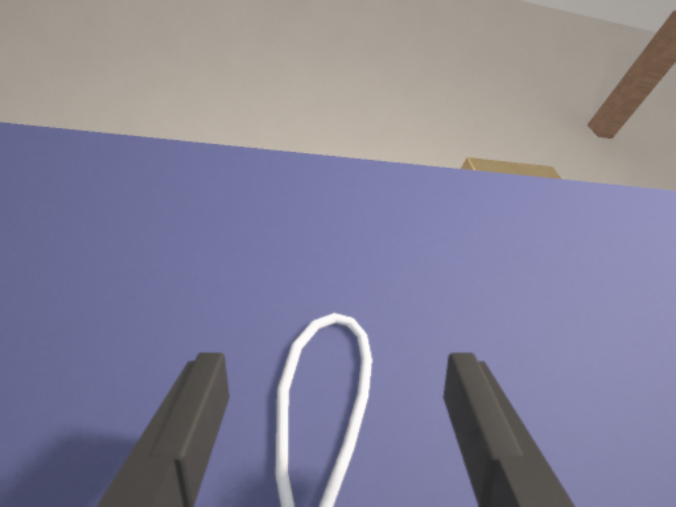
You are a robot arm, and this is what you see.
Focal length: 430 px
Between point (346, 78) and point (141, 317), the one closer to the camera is point (141, 317).
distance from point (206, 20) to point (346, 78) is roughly 83.6cm
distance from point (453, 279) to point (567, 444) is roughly 7.0cm
